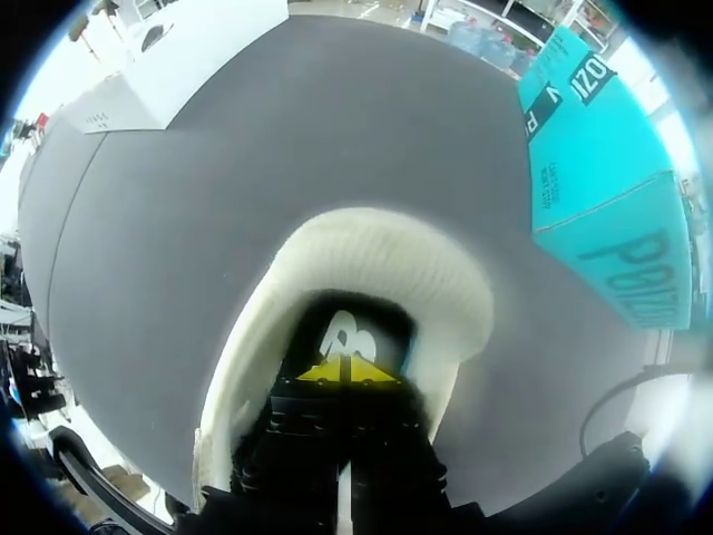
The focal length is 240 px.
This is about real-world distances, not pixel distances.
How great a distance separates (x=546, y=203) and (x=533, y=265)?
0.188 ft

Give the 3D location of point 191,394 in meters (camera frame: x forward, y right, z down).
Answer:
(0.134, -0.123, 0.096)

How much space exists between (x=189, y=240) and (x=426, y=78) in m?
0.281

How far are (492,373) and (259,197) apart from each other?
22.3cm

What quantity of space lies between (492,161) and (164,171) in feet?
1.016

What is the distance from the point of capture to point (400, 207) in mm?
159

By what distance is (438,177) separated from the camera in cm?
16.5

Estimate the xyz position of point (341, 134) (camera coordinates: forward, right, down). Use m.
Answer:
(0.166, -0.006, -0.109)

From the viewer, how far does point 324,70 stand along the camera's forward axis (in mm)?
179

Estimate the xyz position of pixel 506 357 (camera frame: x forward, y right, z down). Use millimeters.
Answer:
(148, 126, 70)

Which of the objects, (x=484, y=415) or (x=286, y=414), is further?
(x=484, y=415)

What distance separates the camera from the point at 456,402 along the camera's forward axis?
142 millimetres

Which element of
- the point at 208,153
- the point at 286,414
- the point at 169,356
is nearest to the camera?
the point at 286,414

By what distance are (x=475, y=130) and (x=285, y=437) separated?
26.3cm

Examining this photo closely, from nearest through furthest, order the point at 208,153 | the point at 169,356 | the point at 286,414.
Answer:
the point at 286,414, the point at 169,356, the point at 208,153

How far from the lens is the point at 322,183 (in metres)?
0.160

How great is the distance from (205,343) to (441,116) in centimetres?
27.7

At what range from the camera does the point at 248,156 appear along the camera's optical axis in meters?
0.161

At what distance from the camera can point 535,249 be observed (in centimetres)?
16.2

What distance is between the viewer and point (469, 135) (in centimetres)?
17.4

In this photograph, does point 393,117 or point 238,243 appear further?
point 393,117

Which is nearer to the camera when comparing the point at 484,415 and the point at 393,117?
the point at 484,415

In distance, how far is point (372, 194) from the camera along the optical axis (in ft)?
0.525
